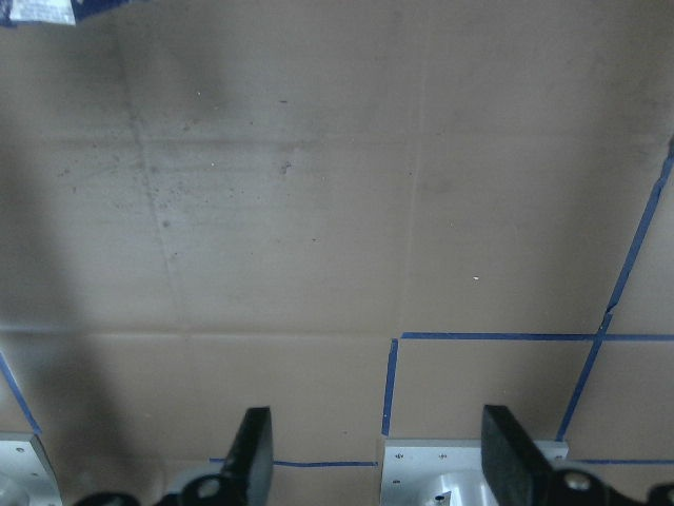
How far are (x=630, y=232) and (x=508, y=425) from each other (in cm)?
43.3

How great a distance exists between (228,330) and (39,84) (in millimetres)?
305

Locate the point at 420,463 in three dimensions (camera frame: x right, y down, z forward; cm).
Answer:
(11.4, 28.8, 67.5)

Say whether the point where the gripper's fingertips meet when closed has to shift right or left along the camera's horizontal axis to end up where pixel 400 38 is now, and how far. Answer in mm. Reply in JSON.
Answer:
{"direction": "right", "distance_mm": 38}

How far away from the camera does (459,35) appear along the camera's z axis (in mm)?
392

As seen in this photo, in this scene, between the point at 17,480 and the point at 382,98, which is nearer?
the point at 382,98

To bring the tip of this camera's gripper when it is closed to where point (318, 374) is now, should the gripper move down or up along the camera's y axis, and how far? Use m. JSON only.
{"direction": "down", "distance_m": 0.090}

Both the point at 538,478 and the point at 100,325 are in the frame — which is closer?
the point at 538,478

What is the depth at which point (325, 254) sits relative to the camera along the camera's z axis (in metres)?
0.507

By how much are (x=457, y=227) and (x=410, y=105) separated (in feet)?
0.436

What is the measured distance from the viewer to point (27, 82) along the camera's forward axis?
1.366 ft

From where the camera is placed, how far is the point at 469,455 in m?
0.664

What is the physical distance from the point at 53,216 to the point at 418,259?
1.219 ft

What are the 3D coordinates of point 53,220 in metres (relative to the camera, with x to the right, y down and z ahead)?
(-0.286, -0.034, 0.489)

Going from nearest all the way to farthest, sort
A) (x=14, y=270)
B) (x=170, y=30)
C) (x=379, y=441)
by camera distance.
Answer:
1. (x=170, y=30)
2. (x=14, y=270)
3. (x=379, y=441)

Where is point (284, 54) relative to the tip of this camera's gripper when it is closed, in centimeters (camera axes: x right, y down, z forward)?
(-5.6, -22.2, 24.1)

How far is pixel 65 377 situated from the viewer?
24.10 inches

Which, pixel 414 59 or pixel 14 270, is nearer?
pixel 414 59

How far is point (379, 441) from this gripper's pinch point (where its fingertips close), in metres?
0.550

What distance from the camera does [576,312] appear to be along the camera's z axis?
54.5 cm

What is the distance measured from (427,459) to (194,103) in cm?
53.8

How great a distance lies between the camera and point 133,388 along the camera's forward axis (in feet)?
2.040

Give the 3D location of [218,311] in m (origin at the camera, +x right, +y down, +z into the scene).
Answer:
(-0.135, 0.064, 0.550)

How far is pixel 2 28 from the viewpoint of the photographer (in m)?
0.393

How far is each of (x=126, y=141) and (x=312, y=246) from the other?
199 mm

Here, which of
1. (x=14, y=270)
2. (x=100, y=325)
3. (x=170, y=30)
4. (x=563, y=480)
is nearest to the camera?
(x=563, y=480)

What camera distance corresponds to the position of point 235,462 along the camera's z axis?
0.394ft
